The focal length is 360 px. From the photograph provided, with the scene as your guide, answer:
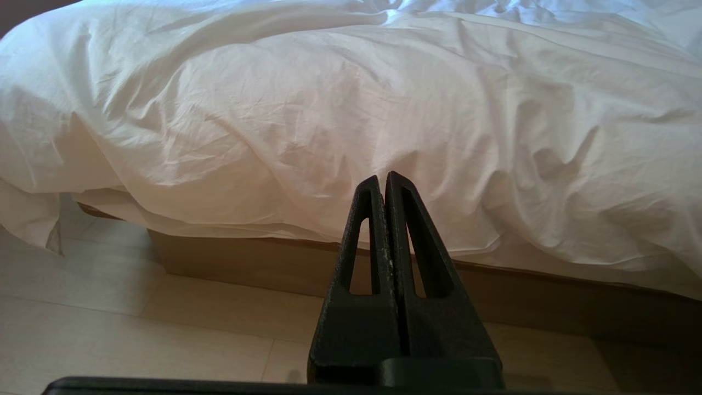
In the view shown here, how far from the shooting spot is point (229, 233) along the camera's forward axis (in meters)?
0.662

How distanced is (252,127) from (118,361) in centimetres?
66.3

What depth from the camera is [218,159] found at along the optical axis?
0.515 m

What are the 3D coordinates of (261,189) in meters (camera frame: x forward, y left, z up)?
(0.540, 0.132, 0.019)

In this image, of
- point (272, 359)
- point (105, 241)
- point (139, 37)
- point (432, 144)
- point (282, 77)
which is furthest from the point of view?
point (105, 241)

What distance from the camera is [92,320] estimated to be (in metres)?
0.864

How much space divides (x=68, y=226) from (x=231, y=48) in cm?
86.4

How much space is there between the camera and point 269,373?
2.607 ft

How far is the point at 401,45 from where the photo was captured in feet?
1.910

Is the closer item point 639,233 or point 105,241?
point 639,233

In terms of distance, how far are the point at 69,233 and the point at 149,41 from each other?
77.0 centimetres

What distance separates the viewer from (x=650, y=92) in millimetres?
508

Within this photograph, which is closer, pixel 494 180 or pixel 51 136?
pixel 494 180

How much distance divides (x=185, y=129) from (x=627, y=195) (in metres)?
0.618

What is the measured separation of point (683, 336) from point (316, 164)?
97.3 centimetres

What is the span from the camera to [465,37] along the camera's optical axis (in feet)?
1.984

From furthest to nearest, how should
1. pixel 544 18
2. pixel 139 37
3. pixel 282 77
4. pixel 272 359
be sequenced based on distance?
pixel 544 18 → pixel 272 359 → pixel 139 37 → pixel 282 77

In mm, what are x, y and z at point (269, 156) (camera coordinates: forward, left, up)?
(511, 114, 64)

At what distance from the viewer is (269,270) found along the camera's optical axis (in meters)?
0.891

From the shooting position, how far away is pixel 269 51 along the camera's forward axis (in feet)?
1.867

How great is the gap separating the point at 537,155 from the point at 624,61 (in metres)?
0.231

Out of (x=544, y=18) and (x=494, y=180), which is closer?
(x=494, y=180)

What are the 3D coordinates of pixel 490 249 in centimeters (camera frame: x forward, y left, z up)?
(56.4, -21.9, -7.4)
